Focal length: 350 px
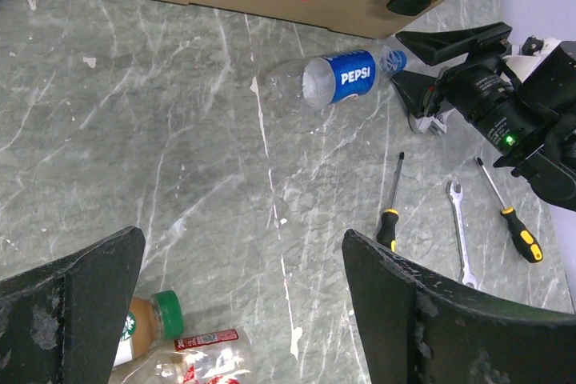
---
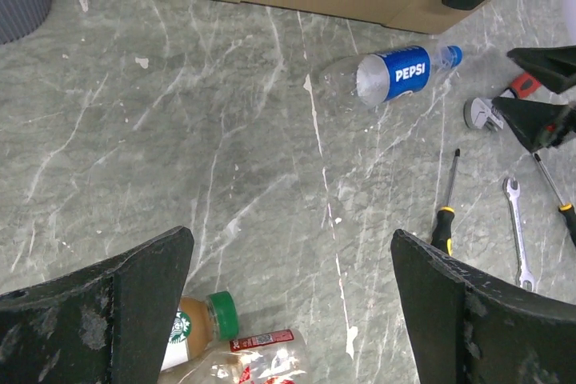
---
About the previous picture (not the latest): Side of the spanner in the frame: right.
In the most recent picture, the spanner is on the right.
